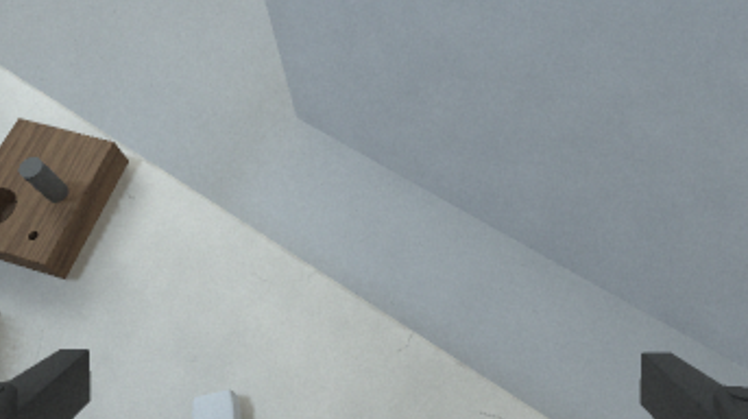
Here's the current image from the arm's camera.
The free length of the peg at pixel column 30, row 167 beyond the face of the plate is 2.6 centimetres.
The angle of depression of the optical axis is 65°.
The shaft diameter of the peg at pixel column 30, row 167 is 1.0 centimetres.
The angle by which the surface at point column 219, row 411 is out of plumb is 88°.
